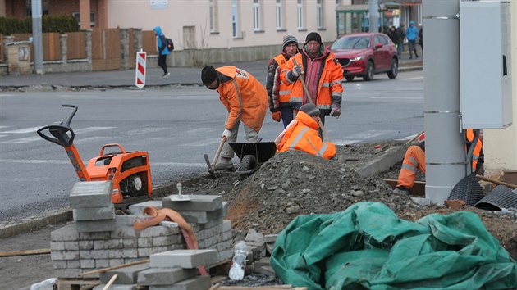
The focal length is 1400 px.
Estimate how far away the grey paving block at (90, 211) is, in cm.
850.8
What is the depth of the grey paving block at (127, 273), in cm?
825.4
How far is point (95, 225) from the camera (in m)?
8.586
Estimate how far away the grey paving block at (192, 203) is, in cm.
890.2
